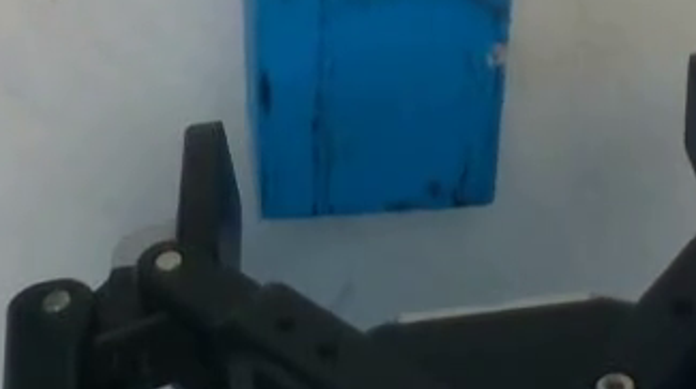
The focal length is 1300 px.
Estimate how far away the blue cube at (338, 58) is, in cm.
25.1
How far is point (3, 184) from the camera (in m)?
0.31
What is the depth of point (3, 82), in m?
0.30
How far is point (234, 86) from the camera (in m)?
0.30
